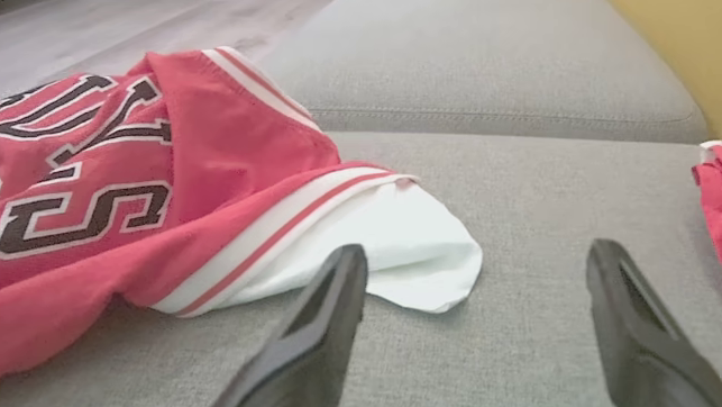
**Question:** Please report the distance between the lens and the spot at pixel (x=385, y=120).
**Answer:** 23.6 in

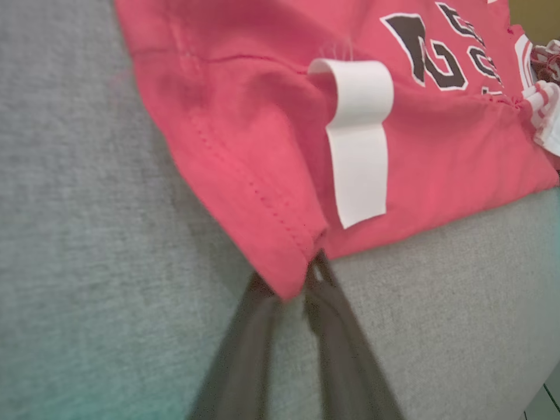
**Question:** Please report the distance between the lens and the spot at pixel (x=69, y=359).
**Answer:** 2.8 in

